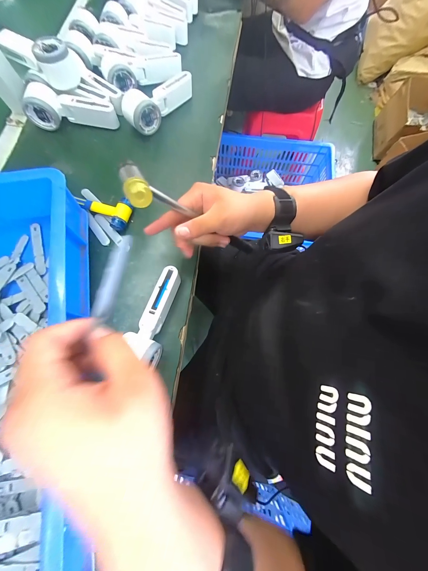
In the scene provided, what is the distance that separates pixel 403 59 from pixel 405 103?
305 millimetres

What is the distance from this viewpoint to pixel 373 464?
155 mm

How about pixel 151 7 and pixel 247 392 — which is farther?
pixel 151 7

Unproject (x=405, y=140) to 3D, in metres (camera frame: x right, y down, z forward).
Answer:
(0.940, -0.711, 1.046)

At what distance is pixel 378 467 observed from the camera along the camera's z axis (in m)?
0.15

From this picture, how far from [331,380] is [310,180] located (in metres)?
1.10

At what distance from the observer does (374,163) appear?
1.35 metres

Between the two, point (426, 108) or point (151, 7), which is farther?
point (426, 108)

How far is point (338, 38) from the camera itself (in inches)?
26.03

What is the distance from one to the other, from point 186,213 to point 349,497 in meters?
0.31

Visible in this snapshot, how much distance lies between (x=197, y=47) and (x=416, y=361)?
0.77 meters

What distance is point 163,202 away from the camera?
0.821 feet

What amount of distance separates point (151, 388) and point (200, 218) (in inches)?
7.70

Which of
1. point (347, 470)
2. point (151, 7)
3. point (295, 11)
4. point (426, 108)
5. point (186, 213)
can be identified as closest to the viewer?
point (347, 470)

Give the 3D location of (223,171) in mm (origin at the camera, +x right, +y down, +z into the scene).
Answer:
(47, -576, 1079)

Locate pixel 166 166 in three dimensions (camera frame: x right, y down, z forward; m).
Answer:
(-0.108, -0.272, 0.489)

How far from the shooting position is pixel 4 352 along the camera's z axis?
0.972ft

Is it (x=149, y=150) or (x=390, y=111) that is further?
(x=390, y=111)

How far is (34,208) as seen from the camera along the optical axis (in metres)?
0.37

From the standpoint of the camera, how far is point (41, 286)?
1.095 ft

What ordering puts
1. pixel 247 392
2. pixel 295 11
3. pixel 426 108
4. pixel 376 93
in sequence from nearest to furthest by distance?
pixel 247 392 → pixel 295 11 → pixel 426 108 → pixel 376 93

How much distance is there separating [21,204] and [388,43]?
7.325ft

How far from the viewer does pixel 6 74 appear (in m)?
0.40
